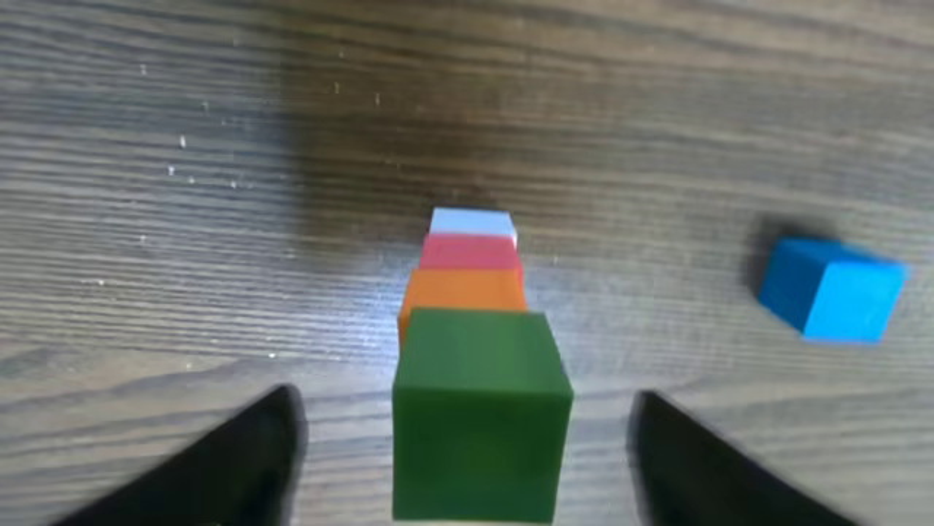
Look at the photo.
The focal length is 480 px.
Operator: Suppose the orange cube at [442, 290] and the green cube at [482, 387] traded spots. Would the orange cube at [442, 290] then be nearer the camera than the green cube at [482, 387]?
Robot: Yes.
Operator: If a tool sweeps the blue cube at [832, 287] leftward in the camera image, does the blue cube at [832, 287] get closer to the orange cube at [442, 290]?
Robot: Yes.
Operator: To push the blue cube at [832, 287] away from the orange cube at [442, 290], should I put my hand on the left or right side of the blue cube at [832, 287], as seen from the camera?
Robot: Left.
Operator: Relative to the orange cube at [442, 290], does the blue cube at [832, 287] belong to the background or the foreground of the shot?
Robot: The background.
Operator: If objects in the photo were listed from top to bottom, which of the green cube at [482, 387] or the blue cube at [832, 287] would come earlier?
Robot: The blue cube.
